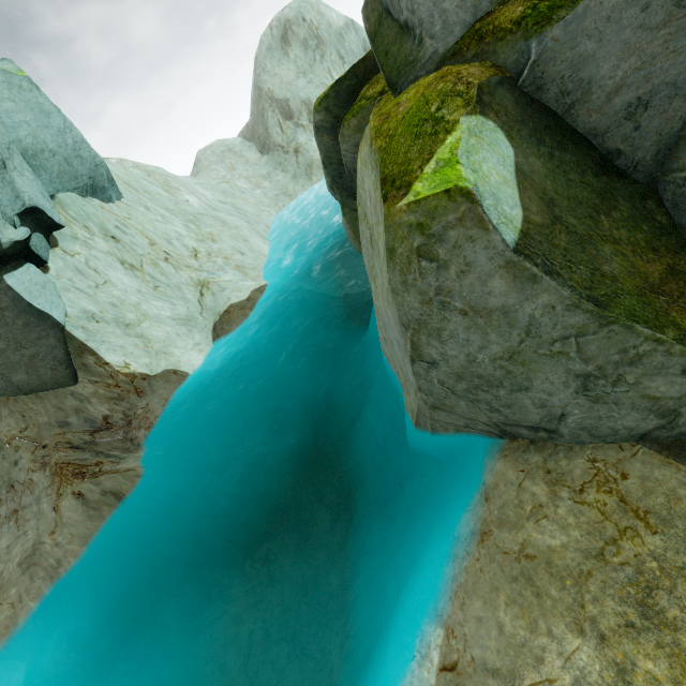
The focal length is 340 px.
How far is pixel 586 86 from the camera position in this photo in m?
4.66

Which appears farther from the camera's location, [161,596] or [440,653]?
[161,596]

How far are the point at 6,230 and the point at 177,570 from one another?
14341 mm

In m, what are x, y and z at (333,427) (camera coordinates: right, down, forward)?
(-0.40, 3.70, 15.09)

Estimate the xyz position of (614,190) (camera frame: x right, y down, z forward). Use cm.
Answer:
(399, -224, 503)

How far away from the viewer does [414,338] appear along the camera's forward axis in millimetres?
5820

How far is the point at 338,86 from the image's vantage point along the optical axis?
985 centimetres

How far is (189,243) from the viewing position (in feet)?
67.8

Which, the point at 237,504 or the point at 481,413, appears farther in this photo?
the point at 237,504

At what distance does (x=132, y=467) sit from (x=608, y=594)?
1391cm

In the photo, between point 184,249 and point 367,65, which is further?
point 184,249

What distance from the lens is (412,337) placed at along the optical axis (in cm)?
583

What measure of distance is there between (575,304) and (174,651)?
48.3 ft

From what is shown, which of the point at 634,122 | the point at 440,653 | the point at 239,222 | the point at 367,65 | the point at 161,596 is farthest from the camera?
the point at 239,222

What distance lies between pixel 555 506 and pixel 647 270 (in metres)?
3.81

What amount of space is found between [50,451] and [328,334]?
12467mm

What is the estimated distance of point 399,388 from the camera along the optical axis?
10547 millimetres

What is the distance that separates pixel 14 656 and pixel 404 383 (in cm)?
1364

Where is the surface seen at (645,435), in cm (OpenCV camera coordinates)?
(481, 147, 545)

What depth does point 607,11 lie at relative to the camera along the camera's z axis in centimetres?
411

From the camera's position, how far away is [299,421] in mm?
15555

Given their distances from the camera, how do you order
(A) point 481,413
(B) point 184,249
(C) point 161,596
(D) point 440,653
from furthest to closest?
(B) point 184,249, (C) point 161,596, (A) point 481,413, (D) point 440,653

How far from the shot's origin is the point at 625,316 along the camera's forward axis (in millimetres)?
4586
